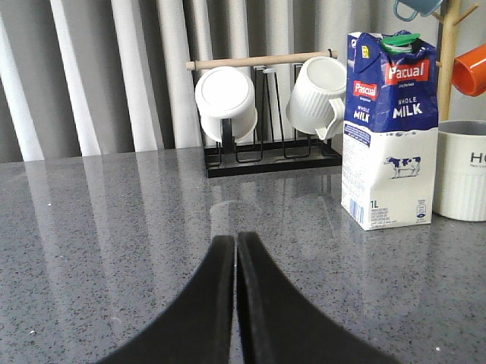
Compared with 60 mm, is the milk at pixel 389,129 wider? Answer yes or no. yes
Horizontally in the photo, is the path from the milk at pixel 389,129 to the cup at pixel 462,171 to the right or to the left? right
